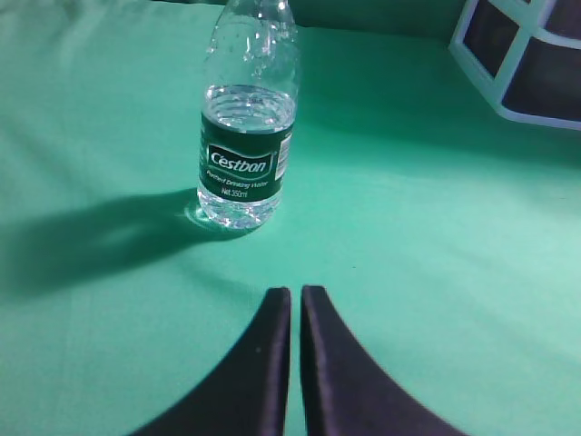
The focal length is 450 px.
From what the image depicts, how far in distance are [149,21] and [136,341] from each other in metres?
0.481

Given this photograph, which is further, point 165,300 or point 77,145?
point 77,145

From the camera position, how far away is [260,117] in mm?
266

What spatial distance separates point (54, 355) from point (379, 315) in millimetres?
181

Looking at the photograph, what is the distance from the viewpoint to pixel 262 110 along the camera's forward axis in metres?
0.265

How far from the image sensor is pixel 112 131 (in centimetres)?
38.7

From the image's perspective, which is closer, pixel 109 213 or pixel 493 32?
pixel 109 213

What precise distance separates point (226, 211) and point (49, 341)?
12.7cm

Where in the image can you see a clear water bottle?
(247,136)

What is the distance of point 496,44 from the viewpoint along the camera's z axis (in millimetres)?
576

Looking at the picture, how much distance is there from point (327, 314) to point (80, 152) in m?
0.321

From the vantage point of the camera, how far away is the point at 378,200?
36.9cm

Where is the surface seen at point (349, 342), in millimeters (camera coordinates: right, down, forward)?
(11, 27, 85)

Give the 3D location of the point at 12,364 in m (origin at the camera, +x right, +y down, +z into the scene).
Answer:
(-0.136, 0.079, 0.221)

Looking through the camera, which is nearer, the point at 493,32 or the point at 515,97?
the point at 515,97

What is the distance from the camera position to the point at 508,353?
271mm

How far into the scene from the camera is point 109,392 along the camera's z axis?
0.218 metres

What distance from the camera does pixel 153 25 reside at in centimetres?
58.3
